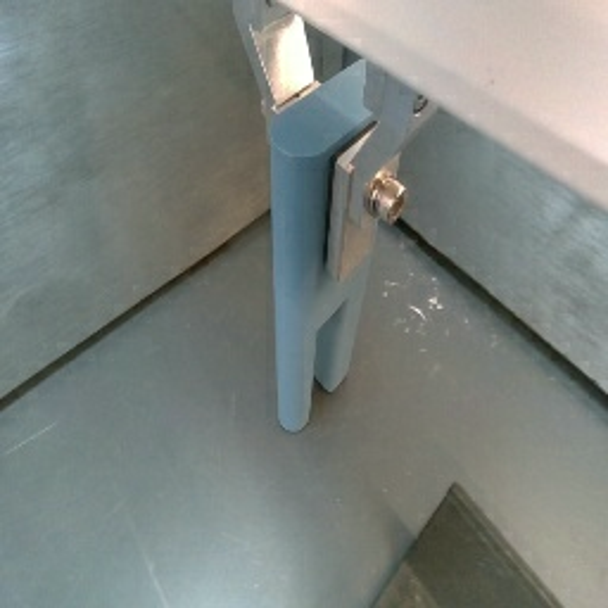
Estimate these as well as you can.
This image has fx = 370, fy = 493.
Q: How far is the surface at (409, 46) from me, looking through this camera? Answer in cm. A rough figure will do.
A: Roughly 7cm from the viewpoint.
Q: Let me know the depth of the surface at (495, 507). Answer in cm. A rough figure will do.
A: That's 21cm.
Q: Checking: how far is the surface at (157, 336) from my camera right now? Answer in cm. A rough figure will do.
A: Depth: 26cm.
